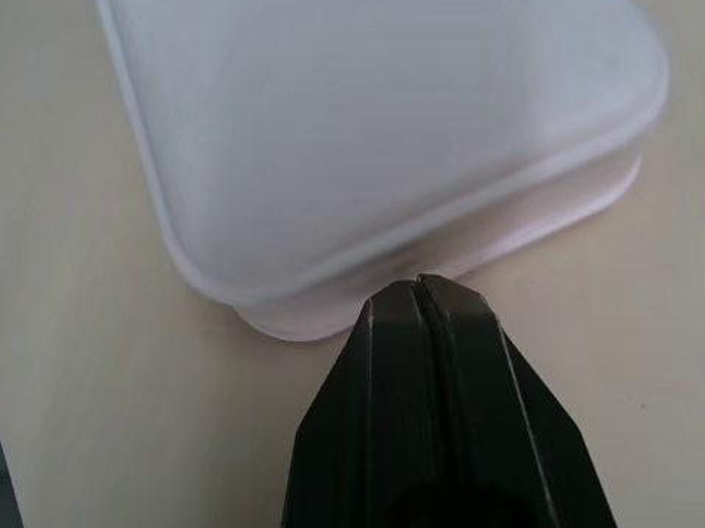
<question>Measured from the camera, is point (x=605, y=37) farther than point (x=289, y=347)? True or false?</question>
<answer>False.</answer>
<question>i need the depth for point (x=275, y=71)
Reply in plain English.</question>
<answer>About 97 millimeters.</answer>
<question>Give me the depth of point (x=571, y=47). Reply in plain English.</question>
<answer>88 millimeters, roughly.</answer>
